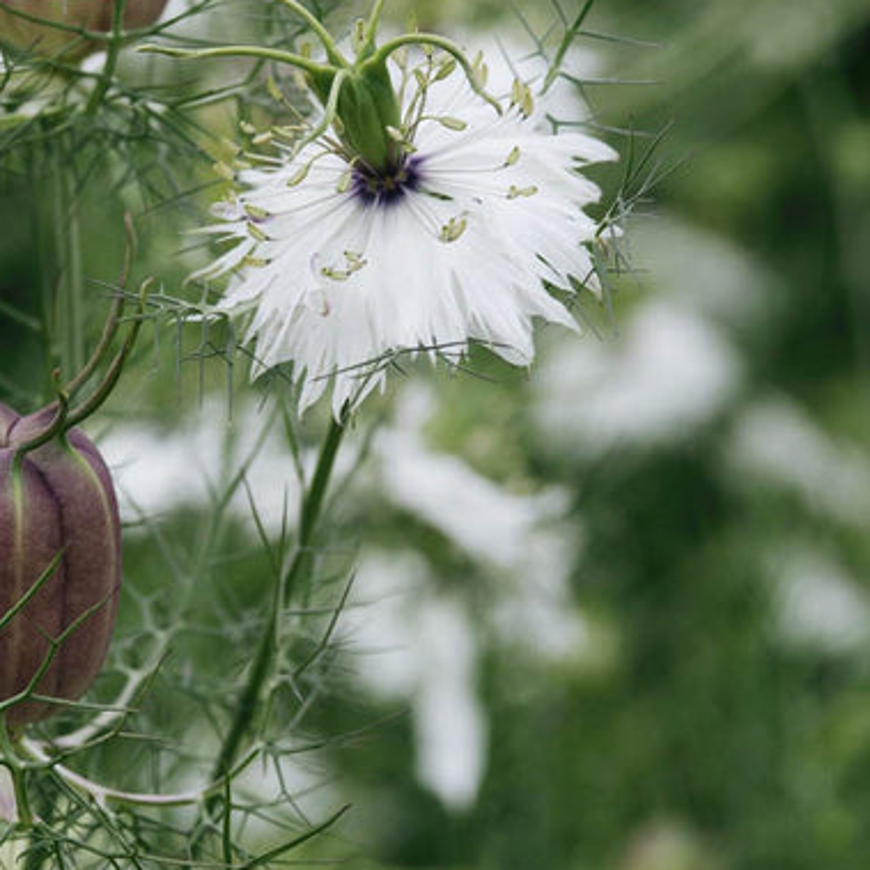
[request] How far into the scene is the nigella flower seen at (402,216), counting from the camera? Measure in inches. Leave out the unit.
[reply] 10.1
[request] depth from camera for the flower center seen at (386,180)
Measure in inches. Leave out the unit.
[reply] 10.1
